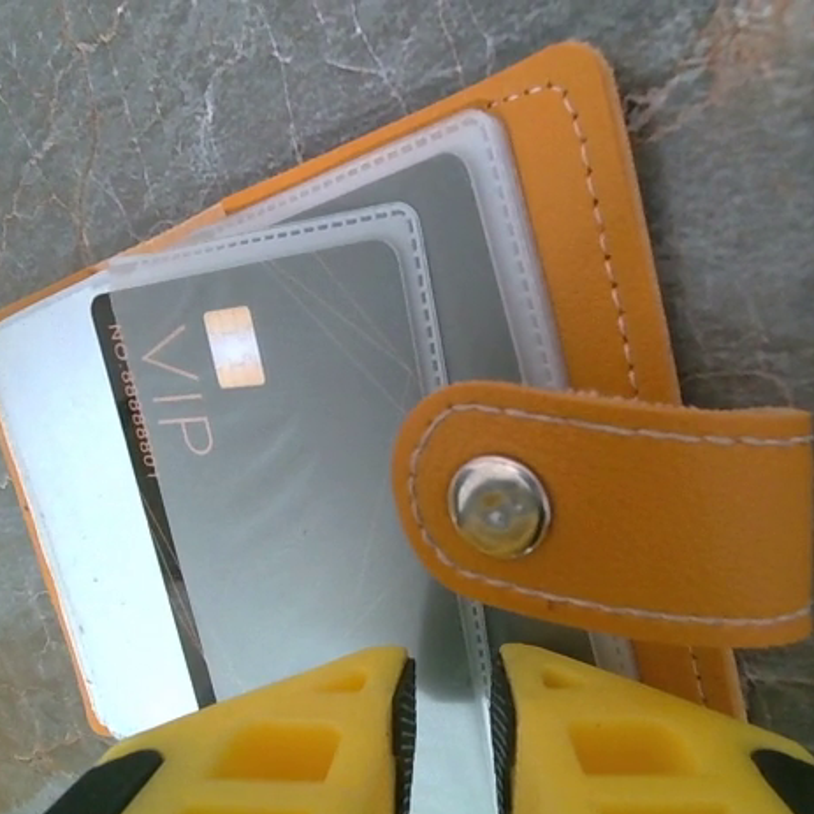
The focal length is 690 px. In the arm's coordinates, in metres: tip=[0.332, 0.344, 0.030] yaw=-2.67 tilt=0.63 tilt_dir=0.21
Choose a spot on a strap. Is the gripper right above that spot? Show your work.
Strap: pixel (639, 510)
Going straight down, the gripper lands at: (454, 674)
Error right in the image ~ 0.026 m
Error up in the image ~ 0.035 m
Image right, in the arm's axes = (cos(yaw), sin(yaw)) = (cos(-2.67), sin(-2.67)) = (-0.891, -0.454)
Image up, in the arm's axes = (-sin(yaw), cos(yaw)) = (0.454, -0.891)
Move = error right * image right + error up * image up = 0.026 * (-0.891, -0.454) + 0.035 * (0.454, -0.891) = (-0.007, -0.043) m
Goal = tip + move = (0.332, 0.344) + (-0.007, -0.043) = (0.325, 0.301) m
Length of the move = sqrt((-0.007)**2 + (-0.043)**2) = 0.044 m
Lined up (within 0.02 m)? 0.044 >= 0.02, so no
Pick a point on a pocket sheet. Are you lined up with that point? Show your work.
Pocket sheet: pixel (452, 642)
Going straight down, the gripper lands at: (454, 674)
Error right in the image ~ 0.000 m
Error up in the image ~ 0.006 m
Image right, in the arm's axes = (cos(yaw), sin(yaw)) = (cos(-2.67), sin(-2.67)) = (-0.891, -0.454)
Image up, in the arm's axes = (-sin(yaw), cos(yaw)) = (0.454, -0.891)
Move = error right * image right + error up * image up = 0.000 * (-0.891, -0.454) + 0.006 * (0.454, -0.891) = (0.003, -0.005) m
Goal = tip + move = (0.332, 0.344) + (0.003, -0.005) = (0.335, 0.339) m
Length of the move = sqrt(0.003**2 + (-0.005)**2) = 0.006 m
Lined up (within 0.02 m)? 0.006 < 0.02, so yes
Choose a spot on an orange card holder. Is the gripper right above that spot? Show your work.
Orange card holder: pixel (586, 229)
Going straight down, the gripper lands at: (454, 674)
Error right in the image ~ 0.014 m
Error up in the image ~ 0.059 m
Image right, in the arm's axes = (cos(yaw), sin(yaw)) = (cos(-2.67), sin(-2.67)) = (-0.891, -0.454)
Image up, in the arm's axes = (-sin(yaw), cos(yaw)) = (0.454, -0.891)
Move = error right * image right + error up * image up = 0.014 * (-0.891, -0.454) + 0.059 * (0.454, -0.891) = (0.014, -0.059) m
Goal = tip + move = (0.332, 0.344) + (0.014, -0.059) = (0.346, 0.285) m
Length of the move = sqrt(0.014**2 + (-0.059)**2) = 0.061 m
Lined up (within 0.02 m)? 0.061 >= 0.02, so no
